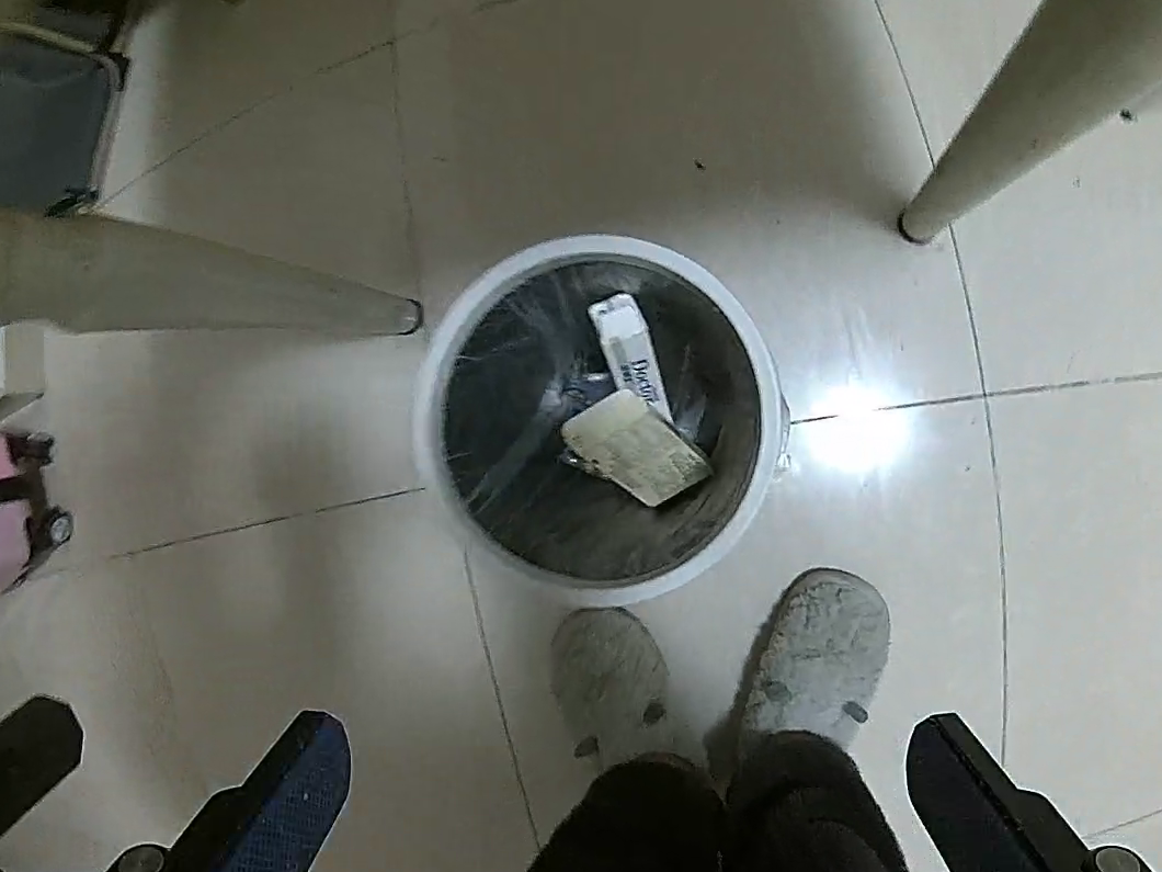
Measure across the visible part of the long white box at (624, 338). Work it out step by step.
Physical size: about 8.7 cm
Endpoints: (609, 297), (650, 405)
Size in the image = sqrt((650 - 609)^2 + (405 - 297)^2) = 116 px
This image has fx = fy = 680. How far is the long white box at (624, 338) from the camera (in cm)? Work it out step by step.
Depth = focal length * physical size / size in the image = 680 * 8.7 / 116 = 51.0 cm
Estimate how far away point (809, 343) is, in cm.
63.2
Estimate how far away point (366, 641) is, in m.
0.77
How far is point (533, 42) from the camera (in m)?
0.62
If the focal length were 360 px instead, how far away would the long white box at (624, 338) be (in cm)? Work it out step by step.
Depth = focal length * physical size / size in the image = 360 * 8.7 / 116 = 27.0 cm
